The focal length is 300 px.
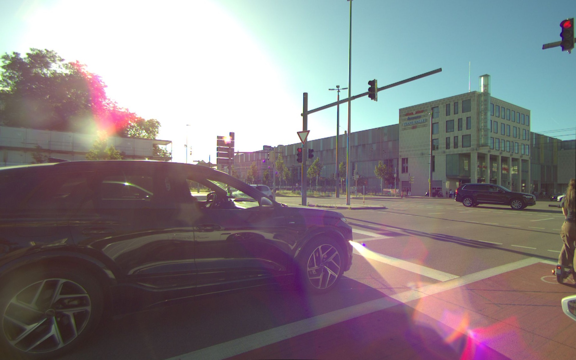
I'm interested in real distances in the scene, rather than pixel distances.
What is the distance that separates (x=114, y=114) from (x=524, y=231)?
199 feet

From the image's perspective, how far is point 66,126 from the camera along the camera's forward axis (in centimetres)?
4520

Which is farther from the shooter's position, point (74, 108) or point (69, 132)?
point (74, 108)

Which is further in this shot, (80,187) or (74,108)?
(74,108)

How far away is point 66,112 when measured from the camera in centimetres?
4661

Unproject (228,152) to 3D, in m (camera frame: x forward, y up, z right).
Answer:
(32.72, 3.12, -6.89)

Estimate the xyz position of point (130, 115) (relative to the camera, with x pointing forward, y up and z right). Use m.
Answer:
(66.83, 14.43, -36.11)

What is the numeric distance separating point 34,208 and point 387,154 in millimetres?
79220

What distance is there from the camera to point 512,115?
6996 cm

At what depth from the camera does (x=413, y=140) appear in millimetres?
70608

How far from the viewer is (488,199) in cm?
2145

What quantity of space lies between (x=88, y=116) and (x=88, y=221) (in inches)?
2263

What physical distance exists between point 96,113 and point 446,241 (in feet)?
208

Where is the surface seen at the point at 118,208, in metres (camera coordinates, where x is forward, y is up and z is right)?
(2.73, -0.23, -1.59)

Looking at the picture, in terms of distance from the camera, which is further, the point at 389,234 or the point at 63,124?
the point at 63,124

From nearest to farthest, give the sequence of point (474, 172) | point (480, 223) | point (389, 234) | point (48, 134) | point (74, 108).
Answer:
point (389, 234), point (480, 223), point (48, 134), point (74, 108), point (474, 172)

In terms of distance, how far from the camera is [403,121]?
238 ft

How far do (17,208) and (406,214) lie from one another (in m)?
13.5

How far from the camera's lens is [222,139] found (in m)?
32.8

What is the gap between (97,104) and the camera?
47863 millimetres

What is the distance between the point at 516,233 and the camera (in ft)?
29.1

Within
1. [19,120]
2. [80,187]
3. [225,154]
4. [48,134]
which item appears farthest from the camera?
[19,120]

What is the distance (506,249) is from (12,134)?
50.8 metres
